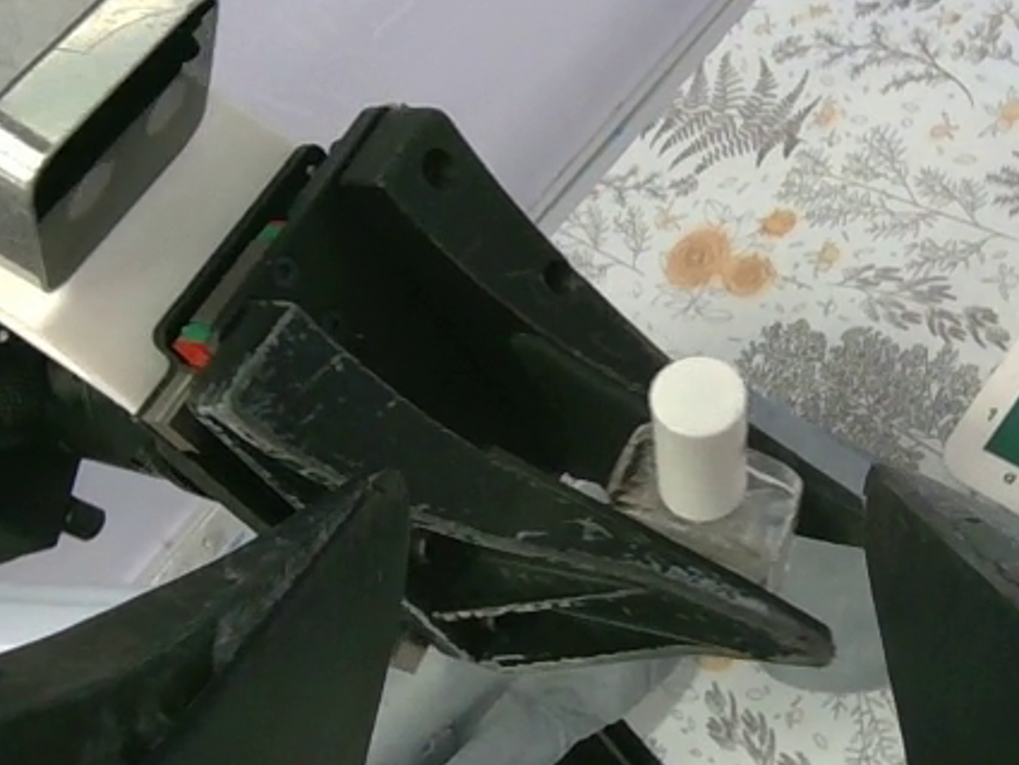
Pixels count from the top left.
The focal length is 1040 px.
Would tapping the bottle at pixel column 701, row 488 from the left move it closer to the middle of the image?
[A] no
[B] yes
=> [A] no
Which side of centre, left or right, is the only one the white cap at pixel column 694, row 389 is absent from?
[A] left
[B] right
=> [A] left
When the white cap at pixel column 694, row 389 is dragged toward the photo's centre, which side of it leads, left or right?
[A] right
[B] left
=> [B] left
